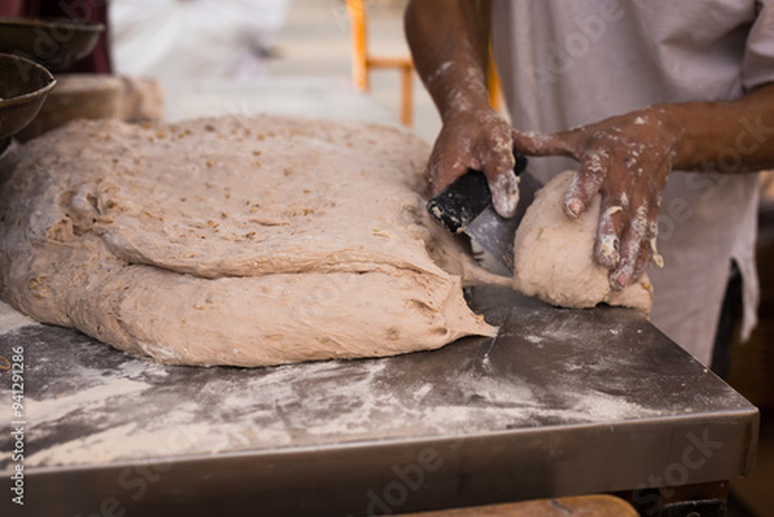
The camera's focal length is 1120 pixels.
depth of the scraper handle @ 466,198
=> ~115.2 cm
